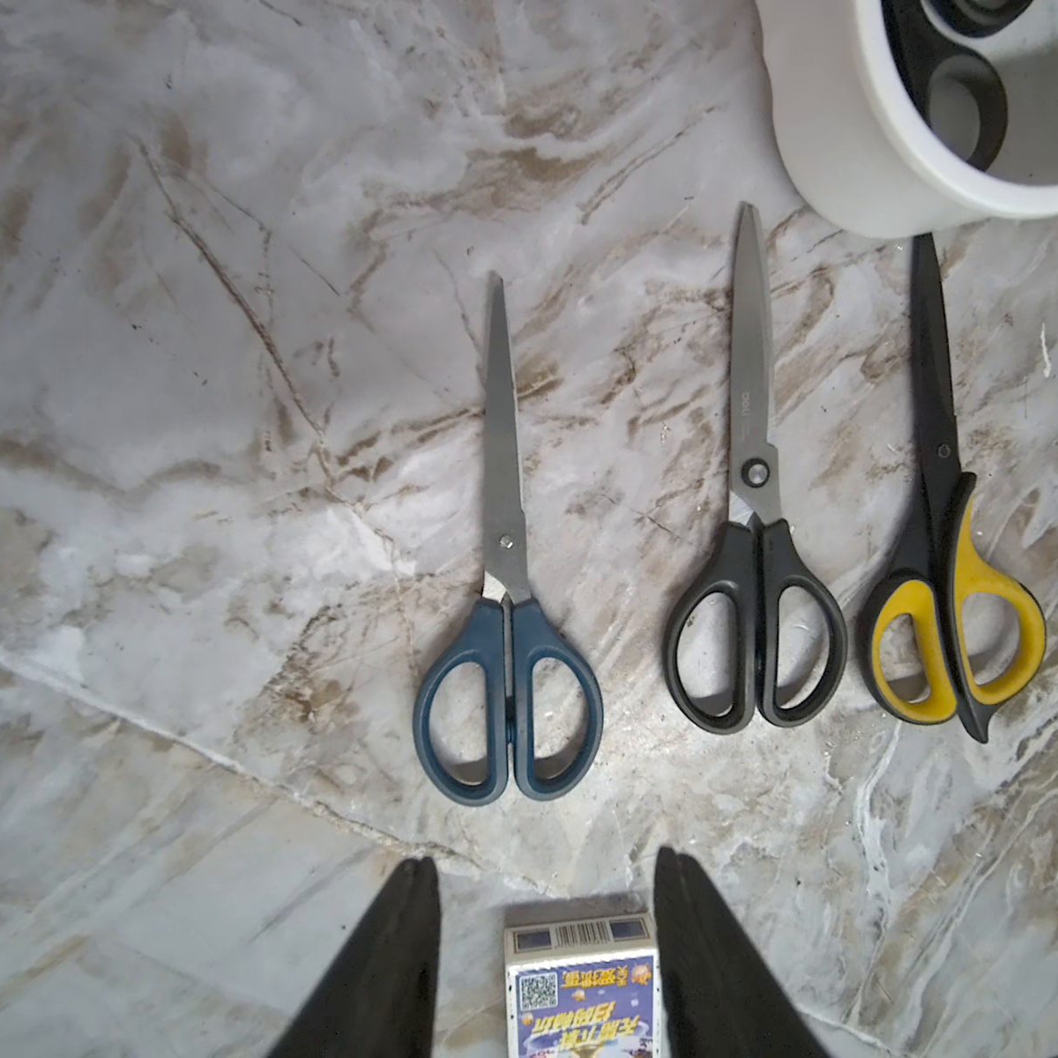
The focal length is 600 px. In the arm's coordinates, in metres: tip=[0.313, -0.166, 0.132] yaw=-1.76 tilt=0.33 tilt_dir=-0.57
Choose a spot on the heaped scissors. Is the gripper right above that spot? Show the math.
Heaped scissors: at (510, 637)
Going straight down, the gripper lands at: (512, 652)
Gap right in the image ≈ 0.000 m
Gap up in the image ≈ 0.004 m
Image right, in the arm's axes = (cos(yaw), sin(yaw)) = (cos(-1.76), sin(-1.76)) = (-0.188, -0.982)
Image up, in the arm's axes = (-sin(yaw), cos(yaw)) = (0.982, -0.188)
Move = gap right × image right + gap up × image up = 0.000 × (-0.188, -0.982) + 0.004 × (0.982, -0.188) = (0.004, -0.001) m
New position = tip + move = (0.313, -0.166) + (0.004, -0.001) = (0.317, -0.167) m
Distance to move = √(0.004² + (-0.001)²) = 0.004 m
Lined up (within 0.02 m)? 0.004 < 0.02, so yes
